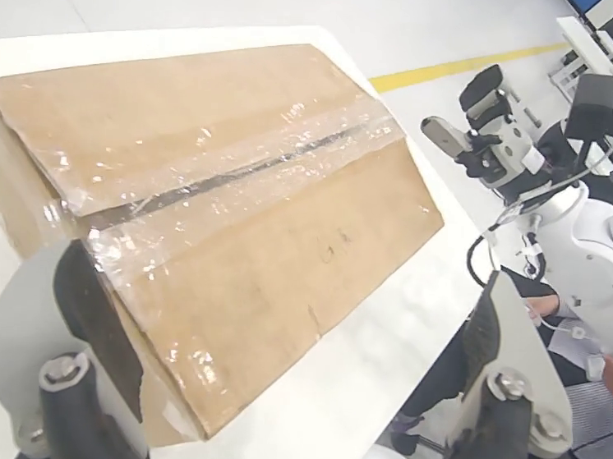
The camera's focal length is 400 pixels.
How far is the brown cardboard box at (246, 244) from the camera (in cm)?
27.2
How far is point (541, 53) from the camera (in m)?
4.652
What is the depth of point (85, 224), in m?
0.189
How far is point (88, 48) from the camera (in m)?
0.462
